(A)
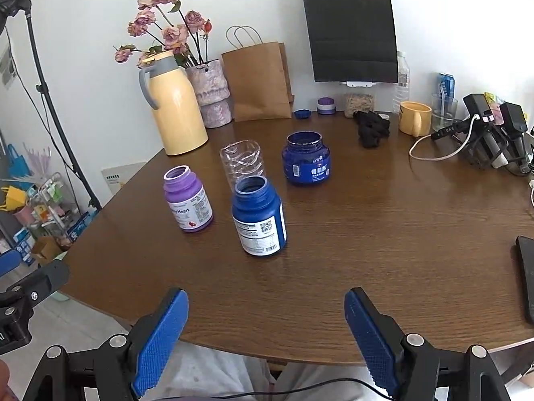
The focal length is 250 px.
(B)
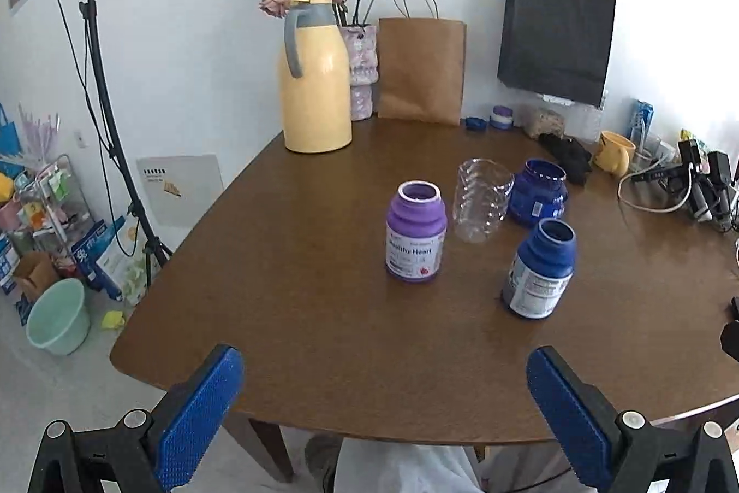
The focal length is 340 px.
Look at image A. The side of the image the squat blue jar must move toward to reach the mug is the right.
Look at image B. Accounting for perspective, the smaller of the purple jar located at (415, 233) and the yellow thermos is the purple jar.
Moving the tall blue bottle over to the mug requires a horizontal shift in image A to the right.
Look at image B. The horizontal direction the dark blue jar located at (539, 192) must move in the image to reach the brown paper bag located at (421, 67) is left.
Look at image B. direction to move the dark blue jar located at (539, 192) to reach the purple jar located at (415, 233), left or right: left
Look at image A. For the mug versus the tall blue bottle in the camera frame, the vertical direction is up.
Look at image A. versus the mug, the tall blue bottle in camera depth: closer
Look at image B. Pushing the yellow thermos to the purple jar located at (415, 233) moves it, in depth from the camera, closer
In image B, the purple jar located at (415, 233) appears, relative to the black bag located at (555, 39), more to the left.
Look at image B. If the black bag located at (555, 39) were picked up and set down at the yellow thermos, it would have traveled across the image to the left.
